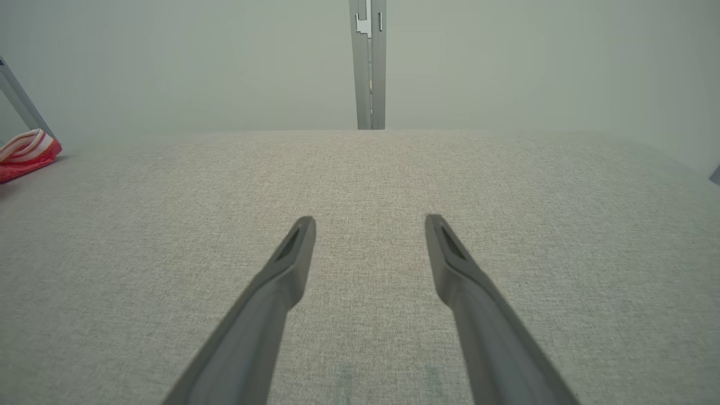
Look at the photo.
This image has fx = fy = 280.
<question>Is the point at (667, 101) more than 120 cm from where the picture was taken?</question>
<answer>no</answer>
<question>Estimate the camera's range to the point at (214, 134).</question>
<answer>44.9 cm</answer>
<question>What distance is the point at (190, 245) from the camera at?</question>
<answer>23.5 cm</answer>
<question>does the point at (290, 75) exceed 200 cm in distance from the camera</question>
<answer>no</answer>
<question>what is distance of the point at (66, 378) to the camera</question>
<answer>16.1 cm</answer>
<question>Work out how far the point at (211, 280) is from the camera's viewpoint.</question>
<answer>20.7 cm</answer>
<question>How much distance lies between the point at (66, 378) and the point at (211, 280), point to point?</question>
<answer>10.1 cm</answer>
